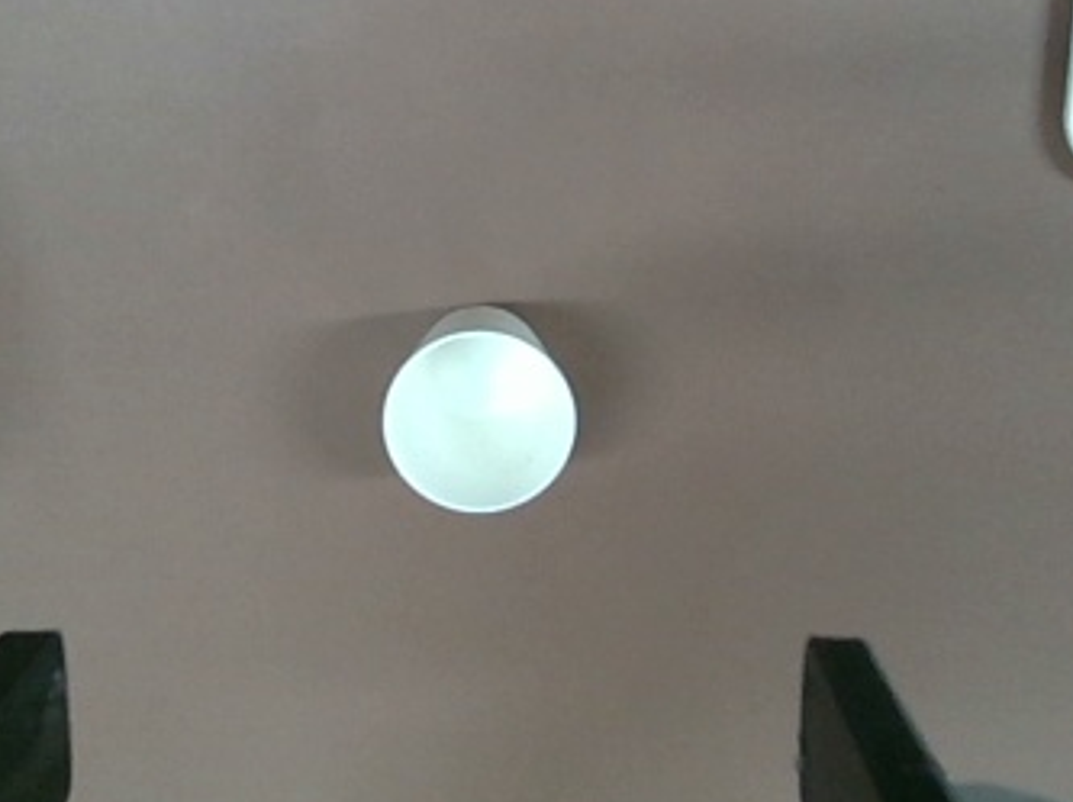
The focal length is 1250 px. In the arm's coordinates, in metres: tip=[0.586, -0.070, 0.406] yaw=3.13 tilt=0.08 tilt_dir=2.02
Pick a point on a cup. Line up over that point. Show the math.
Cup: pixel (478, 413)
Spot straight below the gripper: (460, 230)
Gap right in the picture ≈ 0.007 m
Gap up in the picture ≈ -0.060 m
Picture right, in the arm's axes = (cos(yaw), sin(yaw)) = (cos(3.13), sin(3.13)) = (-1.000, 0.012)
Picture up, in the arm's axes = (-sin(yaw), cos(yaw)) = (-0.012, -1.000)
Move = gap right × picture right + gap up × picture up = 0.007 × (-1.000, 0.012) + (-0.060) × (-0.012, -1.000) = (-0.006, 0.060) m
Goal = tip + move = (0.586, -0.070) + (-0.006, 0.060) = (0.580, -0.010) m
Length of the move = √((-0.006)² + 0.060²) = 0.060 m
Lined up before moving (within 0.02 m)? 0.060 ≥ 0.02, so no
